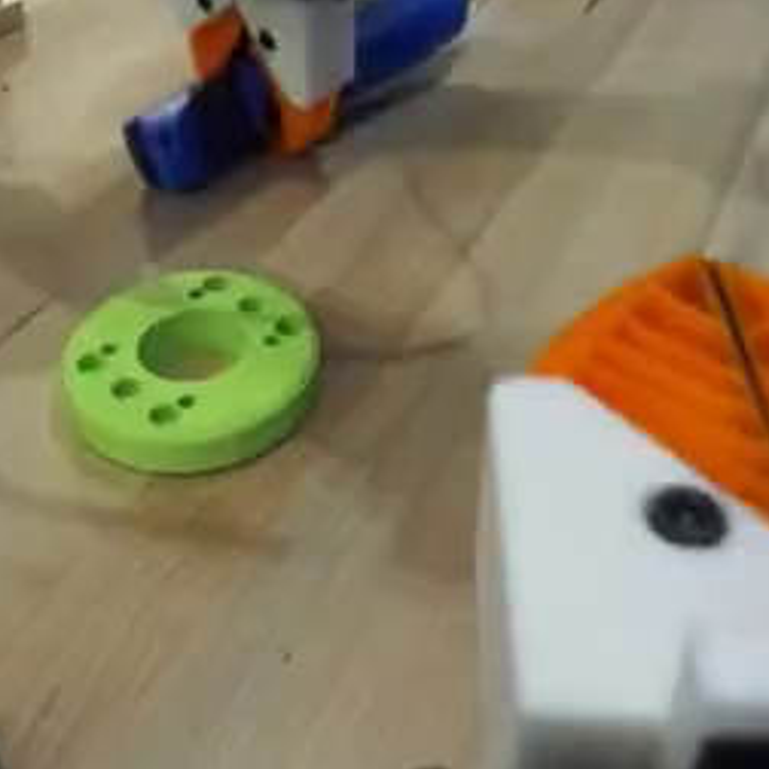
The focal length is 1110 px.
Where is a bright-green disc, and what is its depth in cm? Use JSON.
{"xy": [190, 358], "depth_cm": 41.0}
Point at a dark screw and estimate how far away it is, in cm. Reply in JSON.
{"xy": [685, 514], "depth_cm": 11.8}
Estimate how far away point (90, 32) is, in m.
0.635
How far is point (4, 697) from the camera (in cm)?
30.5
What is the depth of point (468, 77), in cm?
60.0
